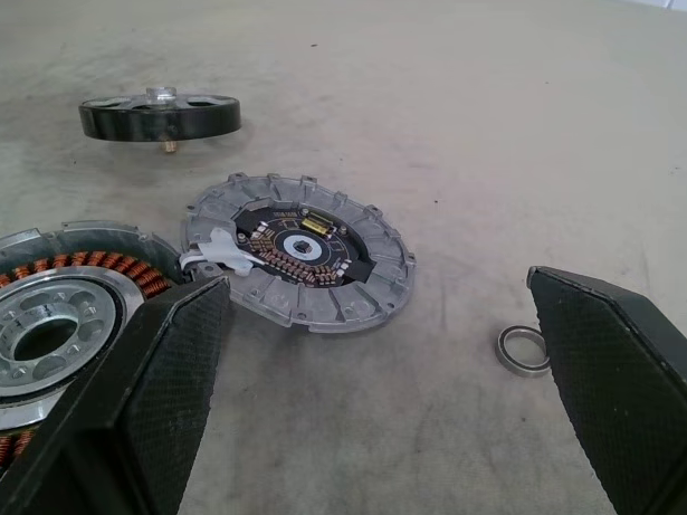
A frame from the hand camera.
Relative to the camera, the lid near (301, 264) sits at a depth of 15.3 centimetres.
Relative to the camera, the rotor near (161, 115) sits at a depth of 19.6 centimetres.
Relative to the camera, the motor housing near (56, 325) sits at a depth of 13.4 centimetres.
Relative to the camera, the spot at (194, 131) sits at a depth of 20.6 centimetres.
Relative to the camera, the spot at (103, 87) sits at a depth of 28.8 centimetres.
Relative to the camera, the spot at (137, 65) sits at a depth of 31.6 centimetres.
